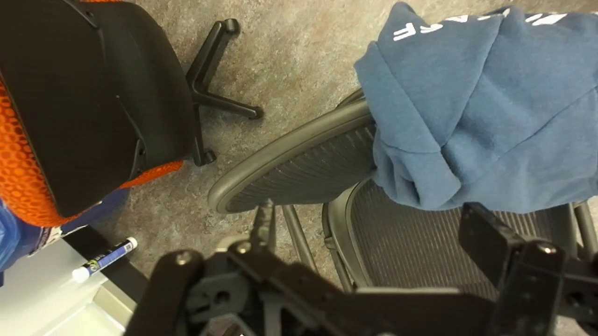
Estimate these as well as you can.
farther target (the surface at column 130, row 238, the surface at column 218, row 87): The surface at column 130, row 238
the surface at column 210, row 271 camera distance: 110 mm
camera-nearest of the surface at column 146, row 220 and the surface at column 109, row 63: The surface at column 109, row 63
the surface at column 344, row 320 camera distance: 75 mm
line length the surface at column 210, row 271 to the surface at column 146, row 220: 1779 mm
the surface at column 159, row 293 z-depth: 92 mm
